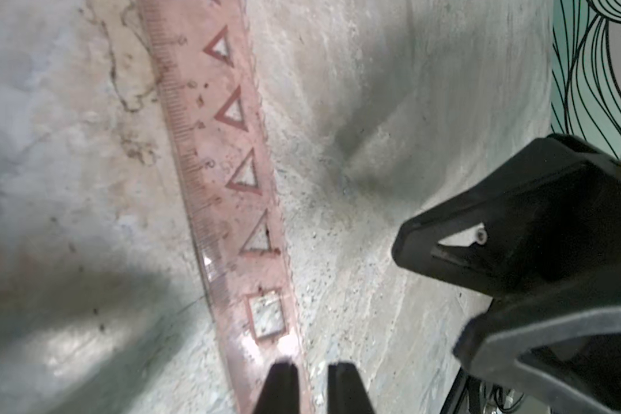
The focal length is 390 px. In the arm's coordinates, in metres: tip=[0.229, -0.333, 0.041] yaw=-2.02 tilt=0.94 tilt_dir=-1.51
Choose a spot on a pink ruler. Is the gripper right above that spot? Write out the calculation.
Pink ruler: pixel (214, 111)
Spot straight below the gripper: (228, 337)
Offset right in the picture ≈ -0.006 m
Offset up in the picture ≈ 0.064 m
Picture right, in the arm's axes = (cos(yaw), sin(yaw)) = (cos(-2.02), sin(-2.02)) = (-0.434, -0.901)
Picture up, in the arm's axes = (-sin(yaw), cos(yaw)) = (0.901, -0.434)
Move = offset right × picture right + offset up × picture up = -0.006 × (-0.434, -0.901) + 0.064 × (0.901, -0.434) = (0.060, -0.022) m
New position = tip + move = (0.229, -0.333) + (0.060, -0.022) = (0.289, -0.355) m
Length of the move = √(0.060² + (-0.022)²) = 0.064 m
Lined up (within 0.02 m)? 0.064 ≥ 0.02, so no
